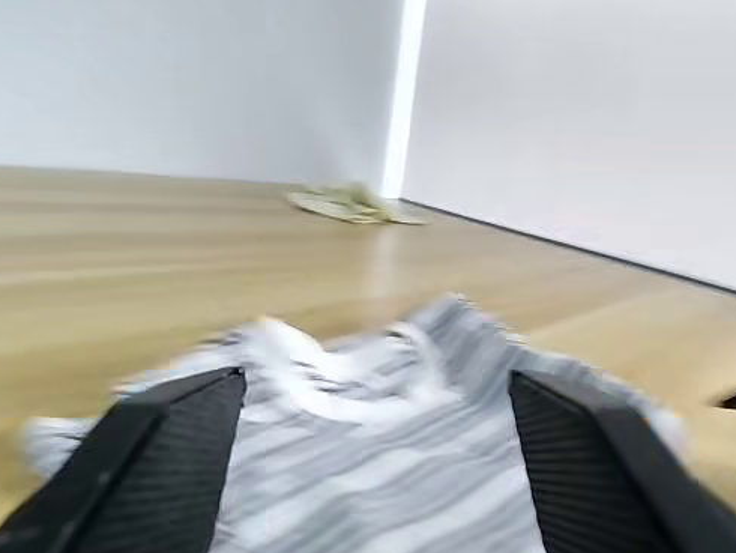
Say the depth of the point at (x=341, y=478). 19.4 cm
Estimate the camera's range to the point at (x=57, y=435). 18.8 cm
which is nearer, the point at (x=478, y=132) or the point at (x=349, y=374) the point at (x=349, y=374)
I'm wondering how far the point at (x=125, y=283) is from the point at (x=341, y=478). 26.8 cm
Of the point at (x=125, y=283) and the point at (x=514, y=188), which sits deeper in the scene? the point at (x=514, y=188)
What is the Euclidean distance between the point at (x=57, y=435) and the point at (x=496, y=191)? 96.4 cm
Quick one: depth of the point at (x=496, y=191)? 102.2 cm
